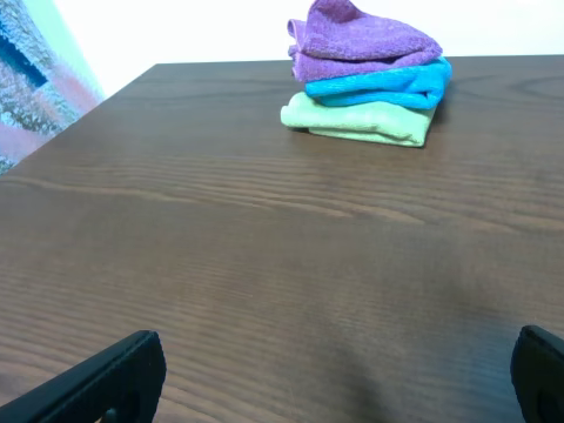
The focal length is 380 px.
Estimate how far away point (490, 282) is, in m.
0.268
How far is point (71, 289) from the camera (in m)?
0.311
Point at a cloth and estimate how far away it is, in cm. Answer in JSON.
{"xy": [378, 122], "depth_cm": 38.3}
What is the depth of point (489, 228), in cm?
30.4
